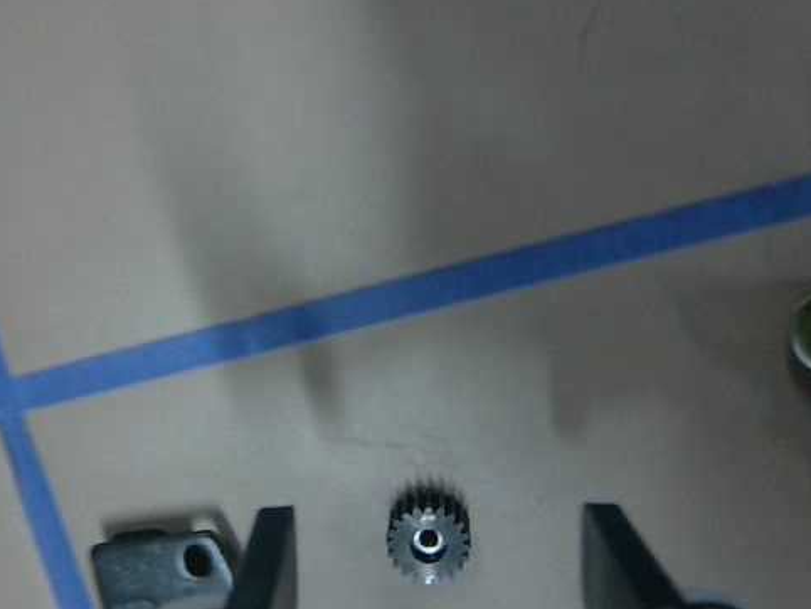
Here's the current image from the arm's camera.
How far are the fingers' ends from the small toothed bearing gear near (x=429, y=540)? about 4.3 centimetres
